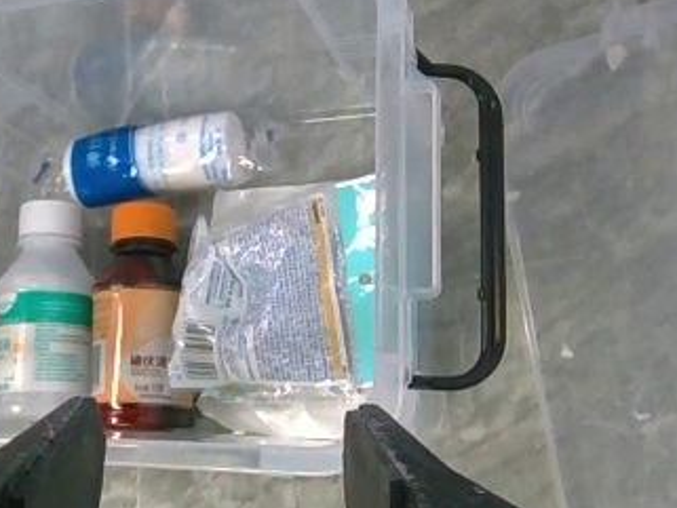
**Question:** The orange cap at (142,220) left or right of gripper?
**Answer:** Left

**Question:** Can you say whether moving the gripper left would take it toward the white bottle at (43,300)?
**Answer:** Yes

**Question:** Along the gripper's pointing axis, does a displacement of 10 inches bring the fingertips beyond the plane level with the orange cap at (142,220)?
**Answer:** Yes

**Question:** Does the white bottle need to move down or up in the image so that it reaches the orange cap at (142,220)?
**Answer:** Up

